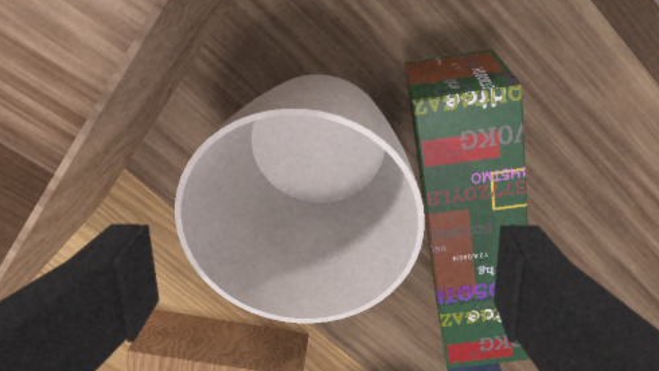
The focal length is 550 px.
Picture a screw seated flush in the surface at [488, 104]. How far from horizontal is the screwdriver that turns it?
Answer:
90°
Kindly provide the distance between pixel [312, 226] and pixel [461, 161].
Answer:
0.092m
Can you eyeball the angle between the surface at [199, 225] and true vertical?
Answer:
5°
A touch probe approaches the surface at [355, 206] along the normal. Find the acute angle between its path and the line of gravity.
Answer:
79°
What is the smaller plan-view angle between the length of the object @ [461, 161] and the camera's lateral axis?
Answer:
79°
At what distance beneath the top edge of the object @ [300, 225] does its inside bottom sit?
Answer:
0.078m
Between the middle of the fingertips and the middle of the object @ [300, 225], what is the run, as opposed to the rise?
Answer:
0.039m
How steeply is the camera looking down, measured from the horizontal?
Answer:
62°
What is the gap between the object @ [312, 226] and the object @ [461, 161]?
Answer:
0.004m
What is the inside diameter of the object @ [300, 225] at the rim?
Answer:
0.091m
